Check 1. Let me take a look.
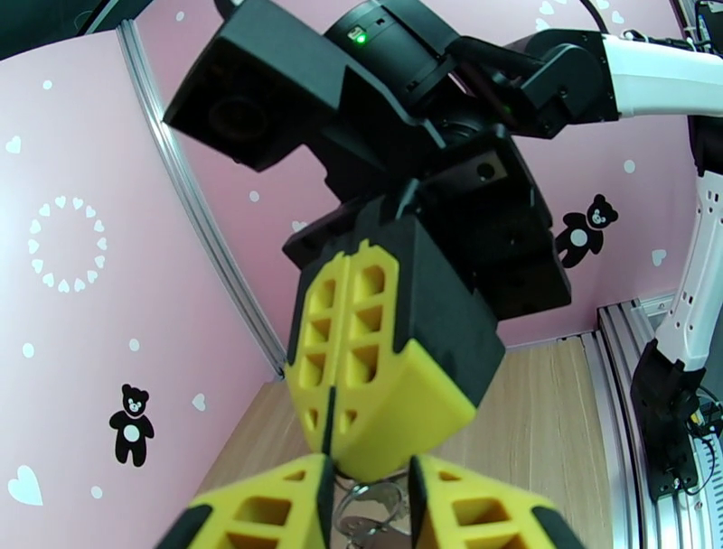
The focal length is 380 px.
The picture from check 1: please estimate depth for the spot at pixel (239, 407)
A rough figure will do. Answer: 783 mm
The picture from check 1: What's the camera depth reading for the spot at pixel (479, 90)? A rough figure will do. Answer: 177 mm
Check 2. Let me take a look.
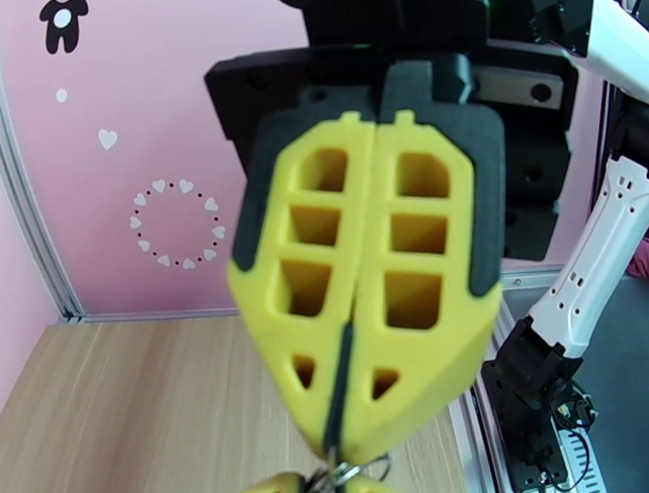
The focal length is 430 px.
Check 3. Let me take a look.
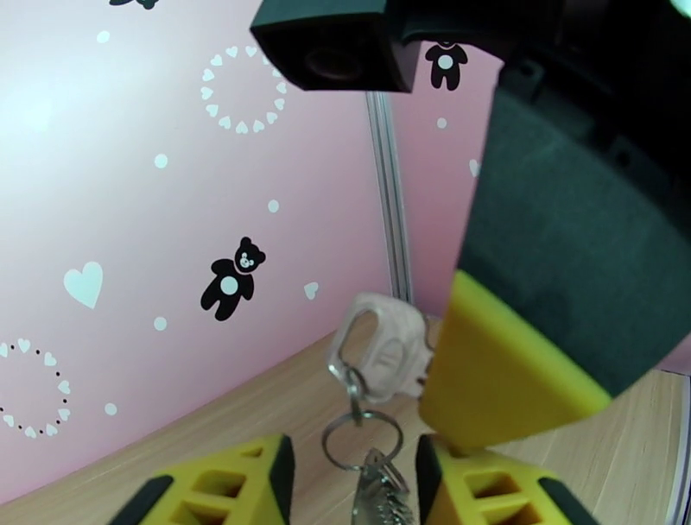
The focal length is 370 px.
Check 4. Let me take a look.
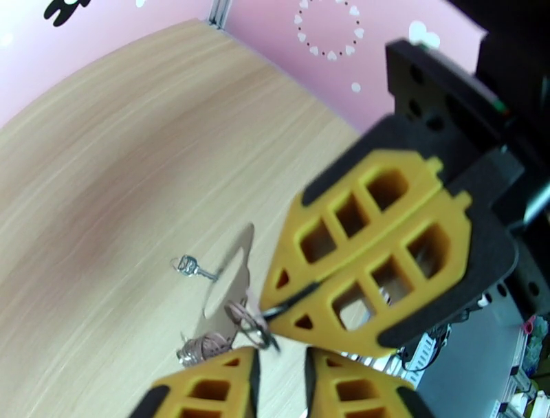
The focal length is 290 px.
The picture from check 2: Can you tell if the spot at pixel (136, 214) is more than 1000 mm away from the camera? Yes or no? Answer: no
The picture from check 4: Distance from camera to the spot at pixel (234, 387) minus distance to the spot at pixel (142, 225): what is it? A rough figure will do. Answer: -285 mm
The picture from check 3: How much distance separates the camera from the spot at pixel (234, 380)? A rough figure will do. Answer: 620 mm
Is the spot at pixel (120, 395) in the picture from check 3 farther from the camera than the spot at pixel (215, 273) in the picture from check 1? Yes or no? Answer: no
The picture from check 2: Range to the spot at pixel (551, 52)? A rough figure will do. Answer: 94 mm
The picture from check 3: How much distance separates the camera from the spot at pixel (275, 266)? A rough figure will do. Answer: 662 mm
